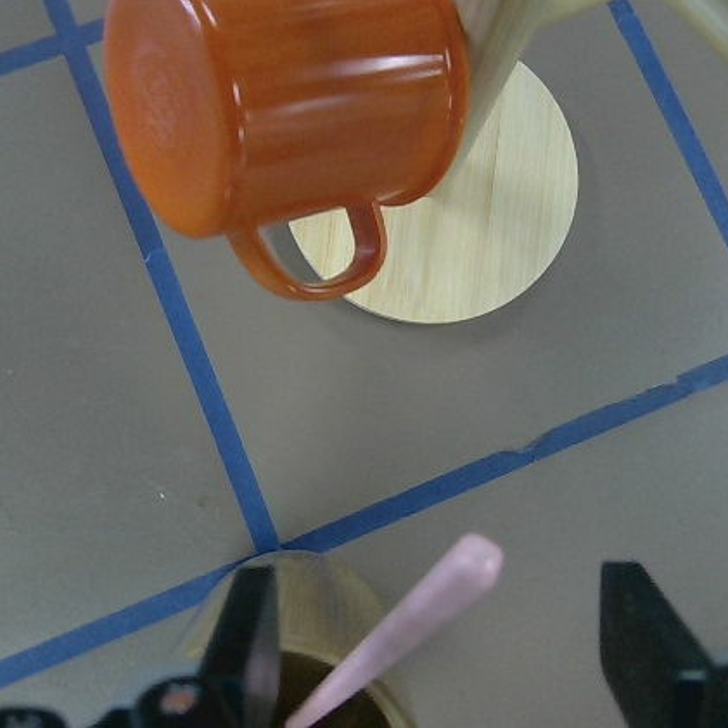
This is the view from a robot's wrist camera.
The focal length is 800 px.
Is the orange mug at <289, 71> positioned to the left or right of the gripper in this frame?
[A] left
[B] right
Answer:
A
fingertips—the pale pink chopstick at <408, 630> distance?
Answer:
1.3 cm
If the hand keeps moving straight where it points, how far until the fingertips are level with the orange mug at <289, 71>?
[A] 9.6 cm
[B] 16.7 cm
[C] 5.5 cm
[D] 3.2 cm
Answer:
D
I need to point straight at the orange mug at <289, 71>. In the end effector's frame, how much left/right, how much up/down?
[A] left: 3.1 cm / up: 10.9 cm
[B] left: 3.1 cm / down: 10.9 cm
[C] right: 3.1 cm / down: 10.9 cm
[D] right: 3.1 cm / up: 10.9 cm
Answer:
A
